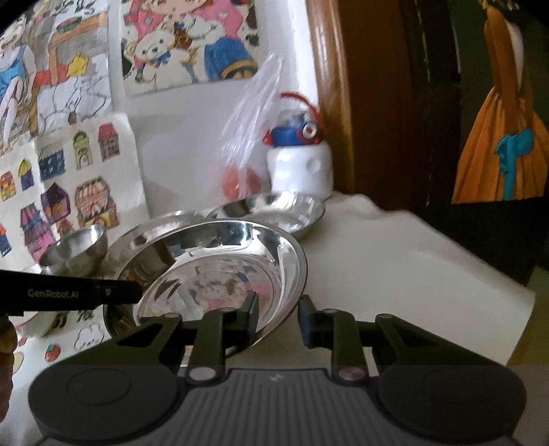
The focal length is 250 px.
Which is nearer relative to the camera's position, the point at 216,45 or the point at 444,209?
the point at 216,45

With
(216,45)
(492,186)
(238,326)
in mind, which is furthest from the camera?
(492,186)

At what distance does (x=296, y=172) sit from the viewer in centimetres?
39.9

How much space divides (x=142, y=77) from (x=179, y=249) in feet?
1.108

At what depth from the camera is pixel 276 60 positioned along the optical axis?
303mm

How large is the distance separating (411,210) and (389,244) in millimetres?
376

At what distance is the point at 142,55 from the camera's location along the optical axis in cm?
30.8

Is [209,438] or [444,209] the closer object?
[209,438]

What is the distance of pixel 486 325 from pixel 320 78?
1.502 feet

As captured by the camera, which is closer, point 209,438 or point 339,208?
point 209,438

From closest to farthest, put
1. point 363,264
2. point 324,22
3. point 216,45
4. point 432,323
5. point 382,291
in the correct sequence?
1. point 432,323
2. point 382,291
3. point 363,264
4. point 324,22
5. point 216,45

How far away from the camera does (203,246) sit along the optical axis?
0.228 meters

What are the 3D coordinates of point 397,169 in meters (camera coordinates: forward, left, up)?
(0.510, -0.266, 0.152)

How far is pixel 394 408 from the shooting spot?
40 mm

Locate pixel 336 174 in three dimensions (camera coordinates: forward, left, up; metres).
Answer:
(0.474, -0.113, 0.124)

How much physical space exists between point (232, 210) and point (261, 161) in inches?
4.25

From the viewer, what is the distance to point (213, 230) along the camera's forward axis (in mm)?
228

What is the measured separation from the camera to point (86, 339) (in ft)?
0.652

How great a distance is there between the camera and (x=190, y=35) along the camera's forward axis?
0.331 m

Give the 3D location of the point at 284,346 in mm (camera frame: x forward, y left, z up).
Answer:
(190, -5, -87)

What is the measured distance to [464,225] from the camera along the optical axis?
2.053 feet

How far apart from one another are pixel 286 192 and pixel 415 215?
0.399 metres

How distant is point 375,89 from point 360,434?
1.688 feet
